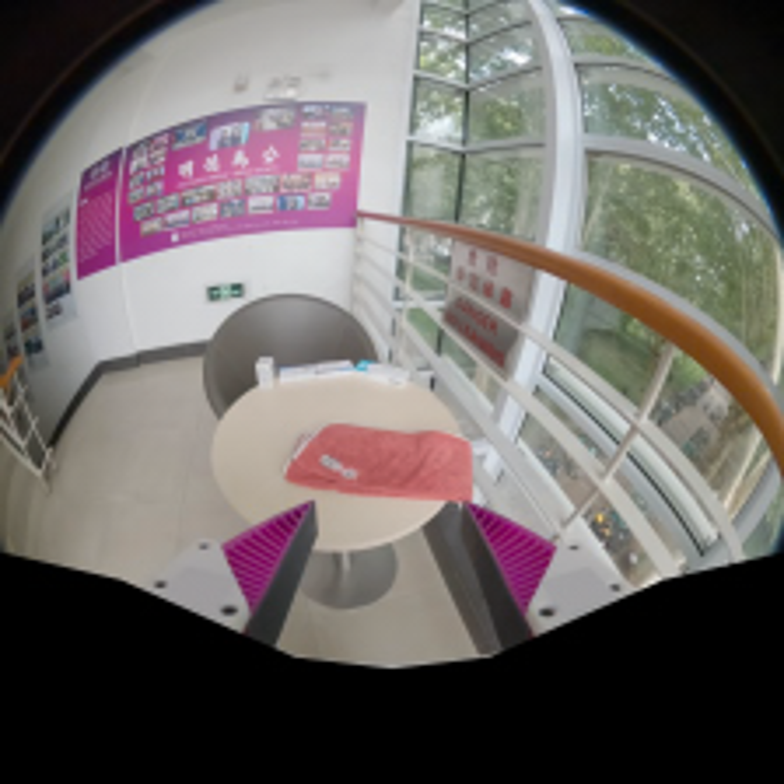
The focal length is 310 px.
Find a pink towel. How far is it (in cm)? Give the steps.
Location: (386, 460)
Edges: (293, 455), (471, 469)
Apparent size = √((471 − 293)² + (469 − 455)²) = 179 px
True size ≈ 36.2 cm
Depth = focal length × true size / apparent size = 310 × 36.2 / 179 = 62.7 cm
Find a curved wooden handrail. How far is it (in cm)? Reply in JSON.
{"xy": [603, 281], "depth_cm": 40.9}
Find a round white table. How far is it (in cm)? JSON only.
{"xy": [281, 467], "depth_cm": 59.6}
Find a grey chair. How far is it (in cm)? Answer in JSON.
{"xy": [281, 344], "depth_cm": 140.6}
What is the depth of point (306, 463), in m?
0.56
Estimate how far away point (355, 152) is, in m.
1.87
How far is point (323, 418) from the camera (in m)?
0.73
